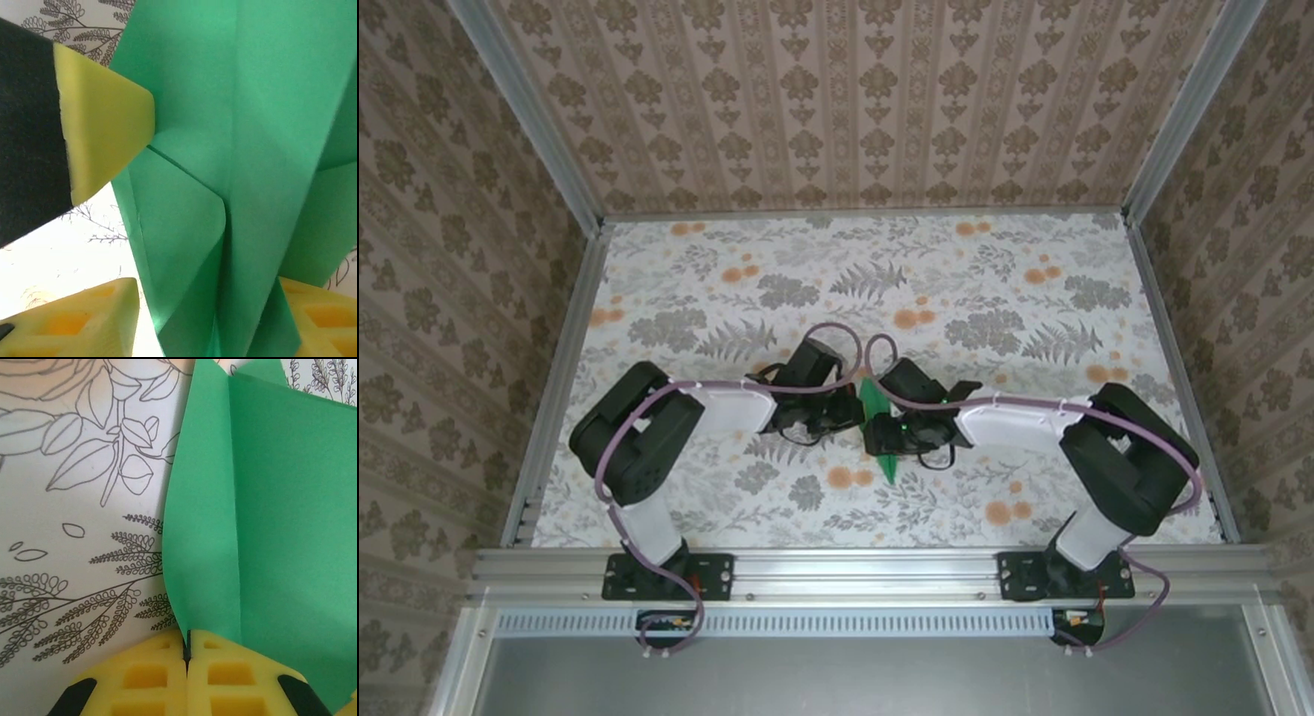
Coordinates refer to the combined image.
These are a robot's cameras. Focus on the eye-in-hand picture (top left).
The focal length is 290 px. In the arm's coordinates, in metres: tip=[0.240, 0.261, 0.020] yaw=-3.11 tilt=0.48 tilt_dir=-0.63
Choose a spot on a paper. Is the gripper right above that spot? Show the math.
Paper: at (274, 148)
Spot straight below the gripper: (198, 289)
Gap right in the image ≈ 0.025 m
Gap up in the image ≈ 0.046 m
Image right, in the arm's axes = (cos(yaw), sin(yaw)) = (cos(-3.11), sin(-3.11)) = (-1.000, -0.032)
Image up, in the arm's axes = (-sin(yaw), cos(yaw)) = (0.032, -1.000)
Move = gap right * image right + gap up * image up = 0.025 * (-1.000, -0.032) + 0.046 * (0.032, -1.000) = (-0.024, -0.047) m
Target = tip + move = (0.240, 0.261) + (-0.024, -0.047) = (0.216, 0.214) m
Length of the move = sqrt((-0.024)^2 + (-0.047)^2) = 0.053 m
Lined up (within 0.02 m)? 0.053 >= 0.02, so no
